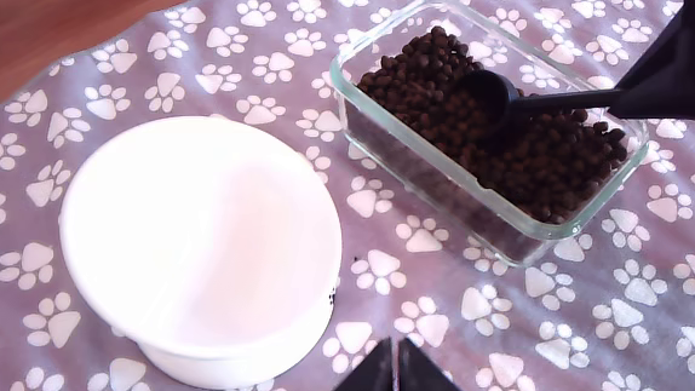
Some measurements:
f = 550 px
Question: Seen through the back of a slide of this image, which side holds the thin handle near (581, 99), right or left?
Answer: Left.

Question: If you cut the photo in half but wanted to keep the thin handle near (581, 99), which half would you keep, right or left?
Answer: Right.

